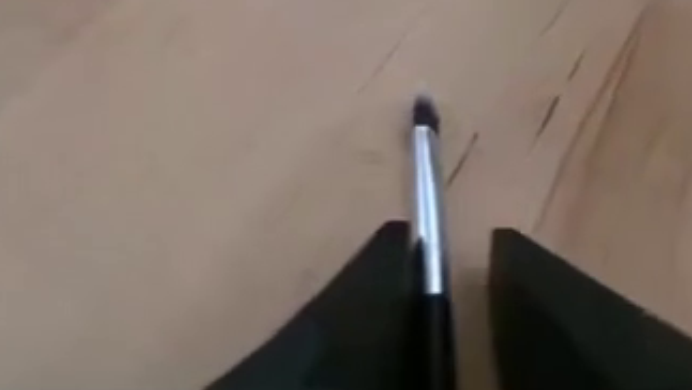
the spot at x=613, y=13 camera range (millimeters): 124
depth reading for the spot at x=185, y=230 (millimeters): 97
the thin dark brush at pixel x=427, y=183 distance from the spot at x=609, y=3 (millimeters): 56
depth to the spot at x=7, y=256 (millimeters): 93
